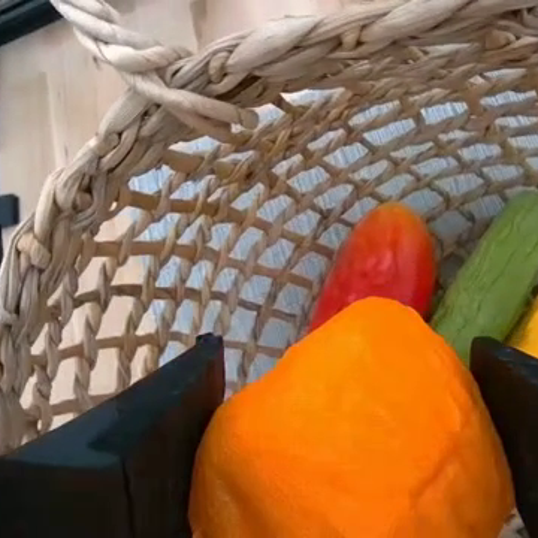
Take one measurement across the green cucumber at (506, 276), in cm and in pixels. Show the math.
Physical size: about 3.5 cm
Edge pixels: (472, 252), (530, 293)
Size in the image = sqrt((530 - 472)^2 + (293 - 252)^2) = 71 px
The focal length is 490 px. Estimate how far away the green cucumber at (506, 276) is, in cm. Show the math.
Distance = focal length * physical size / size in the image = 490 * 3.5 / 71 = 24.2 cm
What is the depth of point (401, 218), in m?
0.251
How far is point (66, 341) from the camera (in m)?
0.189
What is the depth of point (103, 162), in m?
0.146
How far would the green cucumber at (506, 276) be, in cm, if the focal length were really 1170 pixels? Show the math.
Distance = focal length * physical size / size in the image = 1170 * 3.5 / 71 = 57.7 cm
